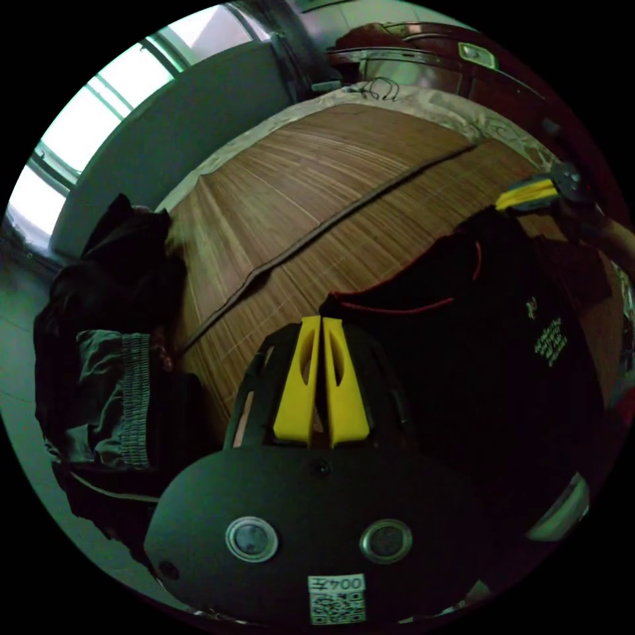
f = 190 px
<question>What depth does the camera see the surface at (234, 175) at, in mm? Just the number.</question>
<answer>513</answer>
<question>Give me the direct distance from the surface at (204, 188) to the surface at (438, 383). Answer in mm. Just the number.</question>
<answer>979</answer>
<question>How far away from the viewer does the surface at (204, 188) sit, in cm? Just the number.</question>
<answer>56.4</answer>
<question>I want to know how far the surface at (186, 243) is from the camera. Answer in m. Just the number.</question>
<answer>0.469</answer>
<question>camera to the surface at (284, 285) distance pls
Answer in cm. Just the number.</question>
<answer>32.8</answer>
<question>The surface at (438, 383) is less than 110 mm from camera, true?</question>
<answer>No</answer>
